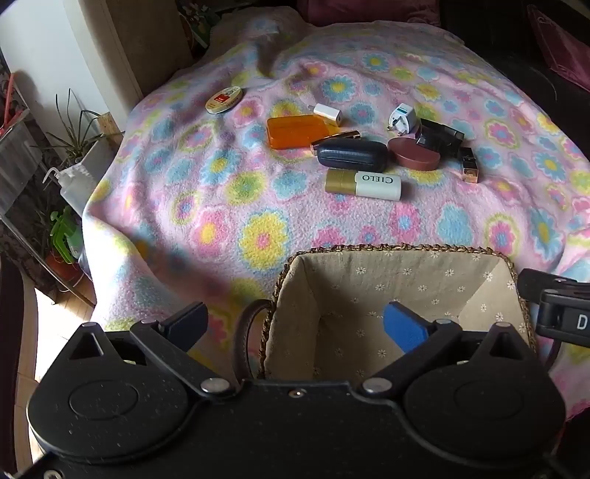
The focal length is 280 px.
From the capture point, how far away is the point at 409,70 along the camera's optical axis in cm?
46.6

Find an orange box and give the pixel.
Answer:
[297,131]

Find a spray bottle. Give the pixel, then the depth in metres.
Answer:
(76, 188), 0.483 metres

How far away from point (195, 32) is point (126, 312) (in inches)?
36.40

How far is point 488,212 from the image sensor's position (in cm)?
26.0

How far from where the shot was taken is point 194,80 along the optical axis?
52.9 cm

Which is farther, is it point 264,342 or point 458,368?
point 264,342

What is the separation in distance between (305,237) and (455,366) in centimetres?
22.8

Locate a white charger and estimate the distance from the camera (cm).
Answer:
(328, 113), 38.2 cm

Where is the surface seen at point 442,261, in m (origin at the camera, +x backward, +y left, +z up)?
(-0.238, -0.138, -0.021)

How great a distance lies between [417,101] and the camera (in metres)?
0.41

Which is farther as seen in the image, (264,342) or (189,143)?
(189,143)

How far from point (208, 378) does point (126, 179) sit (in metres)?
0.42

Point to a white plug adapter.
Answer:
(402, 116)

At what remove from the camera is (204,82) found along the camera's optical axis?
49.8cm

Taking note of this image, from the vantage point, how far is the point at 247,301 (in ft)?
0.98

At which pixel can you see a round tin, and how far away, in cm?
(224,100), 44.0 cm

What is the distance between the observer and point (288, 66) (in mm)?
496

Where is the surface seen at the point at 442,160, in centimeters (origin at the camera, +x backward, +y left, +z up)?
(-33.4, -20.0, 10.9)

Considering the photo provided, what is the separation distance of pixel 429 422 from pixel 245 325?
0.16 meters

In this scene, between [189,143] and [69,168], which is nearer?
[189,143]

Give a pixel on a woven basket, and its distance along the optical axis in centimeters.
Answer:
[391,251], 24.3 centimeters

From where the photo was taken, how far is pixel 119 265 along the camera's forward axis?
0.719ft
